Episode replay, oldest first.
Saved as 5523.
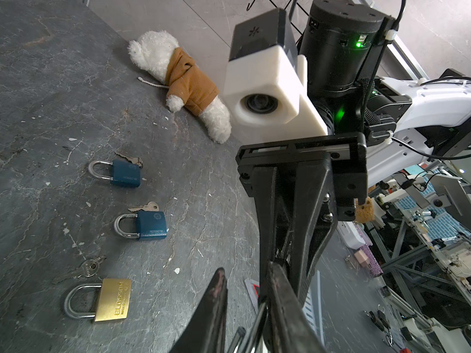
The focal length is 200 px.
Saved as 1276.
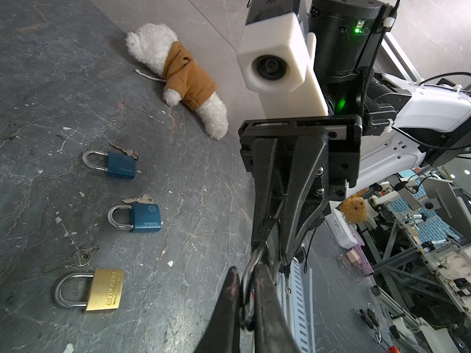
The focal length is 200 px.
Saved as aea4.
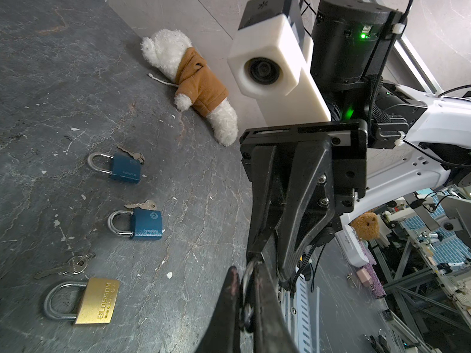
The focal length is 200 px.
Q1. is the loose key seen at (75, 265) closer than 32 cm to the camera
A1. yep

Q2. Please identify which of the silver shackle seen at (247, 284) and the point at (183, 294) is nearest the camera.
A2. the silver shackle seen at (247, 284)

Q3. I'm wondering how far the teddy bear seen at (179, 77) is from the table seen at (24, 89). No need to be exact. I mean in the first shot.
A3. 29 cm

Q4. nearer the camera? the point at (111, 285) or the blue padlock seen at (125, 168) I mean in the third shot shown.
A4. the point at (111, 285)

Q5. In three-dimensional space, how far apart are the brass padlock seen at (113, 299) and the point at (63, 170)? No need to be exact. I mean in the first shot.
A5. 16 cm

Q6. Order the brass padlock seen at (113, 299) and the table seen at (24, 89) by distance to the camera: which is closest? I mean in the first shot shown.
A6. the brass padlock

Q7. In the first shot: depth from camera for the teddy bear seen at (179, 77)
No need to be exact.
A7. 51 cm

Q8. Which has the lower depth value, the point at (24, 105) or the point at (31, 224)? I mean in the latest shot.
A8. the point at (31, 224)

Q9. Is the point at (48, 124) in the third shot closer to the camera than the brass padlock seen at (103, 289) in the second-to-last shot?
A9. nope

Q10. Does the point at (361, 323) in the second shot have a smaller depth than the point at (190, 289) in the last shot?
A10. nope

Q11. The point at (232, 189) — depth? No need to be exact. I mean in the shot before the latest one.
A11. 48 cm

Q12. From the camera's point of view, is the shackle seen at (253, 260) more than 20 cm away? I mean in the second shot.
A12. nope

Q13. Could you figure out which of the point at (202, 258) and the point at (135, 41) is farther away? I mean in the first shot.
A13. the point at (135, 41)

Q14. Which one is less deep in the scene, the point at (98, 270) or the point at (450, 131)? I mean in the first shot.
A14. the point at (98, 270)

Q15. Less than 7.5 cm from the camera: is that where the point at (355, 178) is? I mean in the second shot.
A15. nope

